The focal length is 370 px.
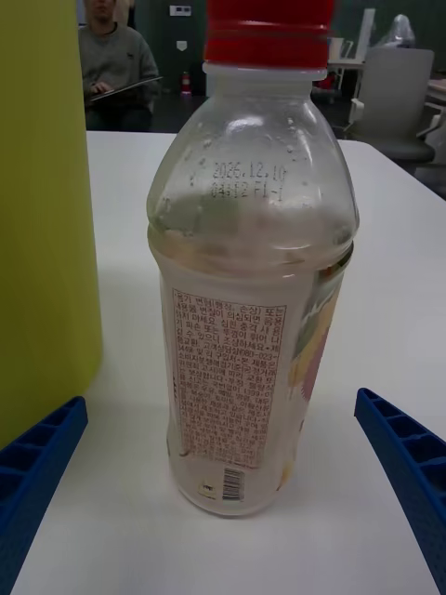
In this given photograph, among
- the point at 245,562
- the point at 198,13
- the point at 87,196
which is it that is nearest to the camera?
the point at 245,562

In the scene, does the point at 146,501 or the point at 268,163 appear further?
the point at 146,501

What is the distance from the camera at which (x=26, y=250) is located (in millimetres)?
163

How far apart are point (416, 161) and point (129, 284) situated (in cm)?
233.7

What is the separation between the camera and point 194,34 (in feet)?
14.931

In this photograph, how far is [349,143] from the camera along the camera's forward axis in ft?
2.575

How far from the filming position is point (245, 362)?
120 millimetres

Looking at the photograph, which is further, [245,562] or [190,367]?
[245,562]

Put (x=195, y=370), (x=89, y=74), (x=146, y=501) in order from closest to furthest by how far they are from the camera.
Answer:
1. (x=195, y=370)
2. (x=146, y=501)
3. (x=89, y=74)

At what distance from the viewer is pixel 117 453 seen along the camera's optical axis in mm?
208

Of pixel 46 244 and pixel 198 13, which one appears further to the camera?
pixel 198 13

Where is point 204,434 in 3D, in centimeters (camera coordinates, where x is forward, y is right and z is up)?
(14.9, -0.6, -5.5)

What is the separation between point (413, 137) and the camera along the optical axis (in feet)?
7.660

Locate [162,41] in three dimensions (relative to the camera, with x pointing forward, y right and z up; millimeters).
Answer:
(4595, -726, 3299)

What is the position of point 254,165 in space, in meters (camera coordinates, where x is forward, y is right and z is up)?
(0.093, 0.009, 0.034)

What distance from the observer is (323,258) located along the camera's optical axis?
0.101 metres

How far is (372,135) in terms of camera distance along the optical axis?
7.739ft

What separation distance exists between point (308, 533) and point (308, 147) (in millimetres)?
174

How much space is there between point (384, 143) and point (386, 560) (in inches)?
97.87

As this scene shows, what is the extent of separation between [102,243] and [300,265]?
0.354 meters

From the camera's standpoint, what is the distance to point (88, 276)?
22.2 centimetres

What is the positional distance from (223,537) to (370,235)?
0.368 metres

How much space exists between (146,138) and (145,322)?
2.066 feet
